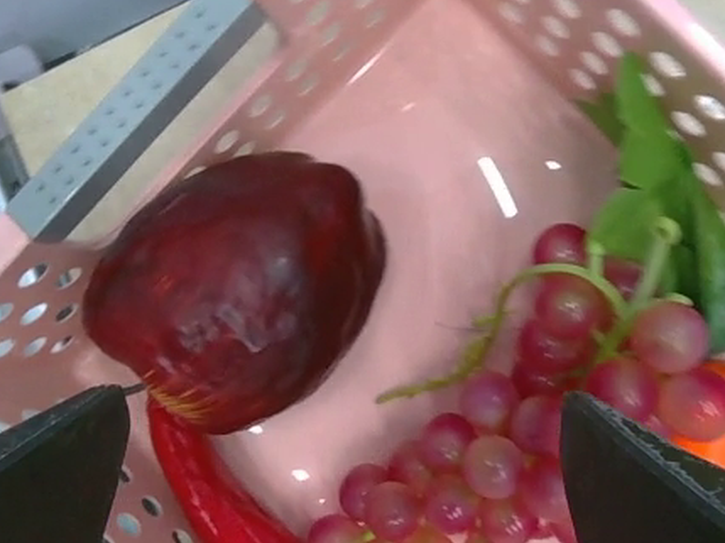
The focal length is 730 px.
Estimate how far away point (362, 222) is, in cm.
20.7
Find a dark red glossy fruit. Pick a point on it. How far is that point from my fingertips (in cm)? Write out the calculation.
Where the fingertips would meet: at (340, 406), depth ≈ 14.8 cm
Dark red glossy fruit: at (234, 281), depth ≈ 18.6 cm
Forward = object depth - fingertip depth = 18.6 - 14.8 = 3.8 cm
Right of the fingertips ≈ -2.9 cm
Down from the fingertips ≈ -2.5 cm
Straight-line distance = √(forward² + right² + down²) = √(3.8² + (-2.9)² + (-2.5)²) = 5.4 cm
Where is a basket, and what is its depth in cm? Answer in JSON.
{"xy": [453, 4], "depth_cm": 24.8}
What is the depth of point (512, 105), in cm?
24.7
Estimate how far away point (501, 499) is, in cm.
21.1
